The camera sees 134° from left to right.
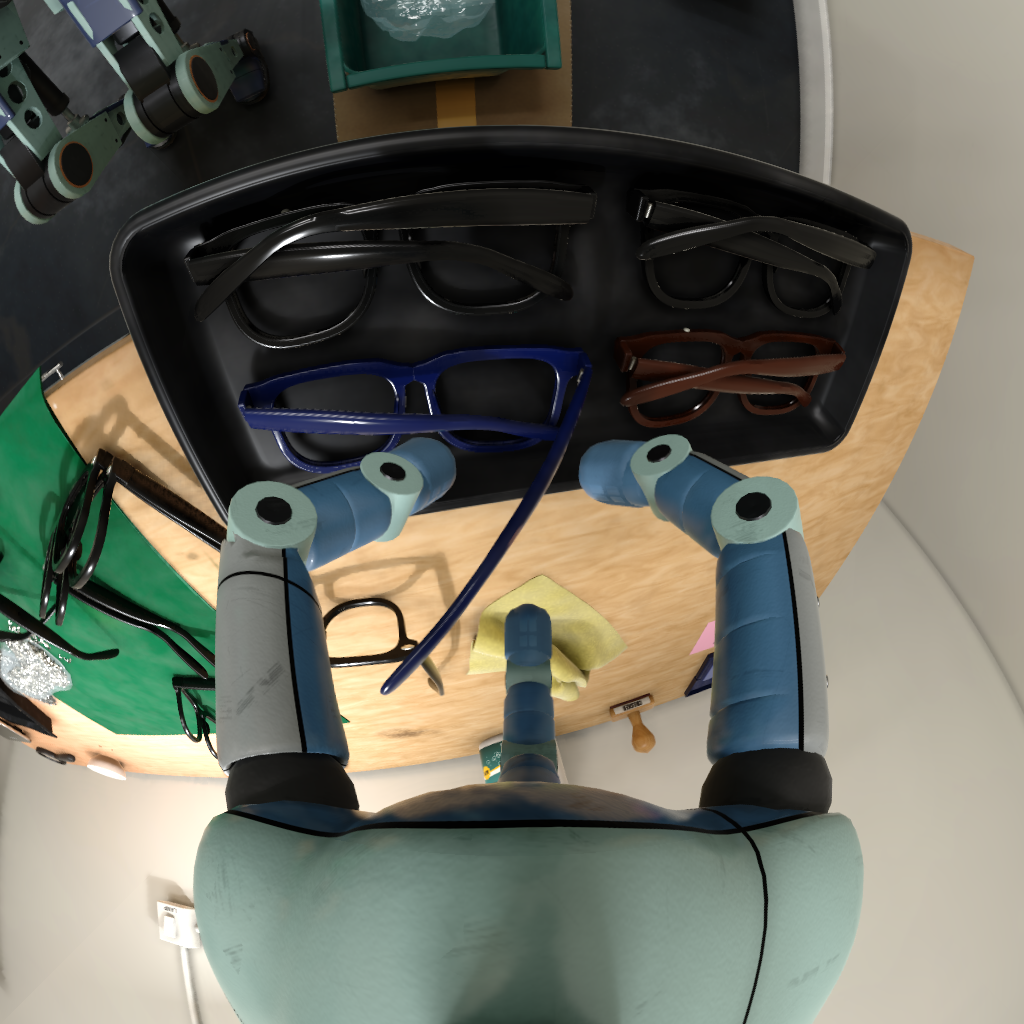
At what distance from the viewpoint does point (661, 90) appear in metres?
0.559

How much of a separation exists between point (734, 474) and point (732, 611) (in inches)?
1.34

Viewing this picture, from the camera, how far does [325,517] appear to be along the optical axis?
0.266ft

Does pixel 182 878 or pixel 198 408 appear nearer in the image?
pixel 198 408

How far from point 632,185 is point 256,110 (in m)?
0.862

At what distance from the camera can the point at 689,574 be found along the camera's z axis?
0.334m

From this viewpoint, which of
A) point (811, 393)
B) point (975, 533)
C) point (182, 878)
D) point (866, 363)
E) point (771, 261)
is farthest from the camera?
point (975, 533)

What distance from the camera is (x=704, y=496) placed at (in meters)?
0.084

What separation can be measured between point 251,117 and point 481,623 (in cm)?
93.6

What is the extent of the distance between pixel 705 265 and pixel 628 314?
0.141 feet

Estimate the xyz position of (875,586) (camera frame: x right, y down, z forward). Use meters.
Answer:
(0.747, 0.153, 0.674)

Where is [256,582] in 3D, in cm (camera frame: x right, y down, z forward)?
(-4.0, 1.1, 6.0)

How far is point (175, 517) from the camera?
6.50 inches

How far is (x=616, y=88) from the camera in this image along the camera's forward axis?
55.6 centimetres

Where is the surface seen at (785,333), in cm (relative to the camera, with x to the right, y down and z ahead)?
(13.9, -9.1, 18.0)

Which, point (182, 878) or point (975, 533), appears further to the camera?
point (975, 533)

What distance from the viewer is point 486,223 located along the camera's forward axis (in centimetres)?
11.1

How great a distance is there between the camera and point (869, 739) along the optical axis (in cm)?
48.5

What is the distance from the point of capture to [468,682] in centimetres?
38.8

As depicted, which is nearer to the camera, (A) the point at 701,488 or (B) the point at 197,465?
(A) the point at 701,488

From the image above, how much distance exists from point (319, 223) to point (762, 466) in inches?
11.08

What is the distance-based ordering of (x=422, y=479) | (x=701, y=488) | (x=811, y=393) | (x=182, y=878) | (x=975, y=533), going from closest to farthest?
1. (x=701, y=488)
2. (x=422, y=479)
3. (x=811, y=393)
4. (x=182, y=878)
5. (x=975, y=533)

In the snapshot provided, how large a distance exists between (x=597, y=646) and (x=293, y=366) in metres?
0.321
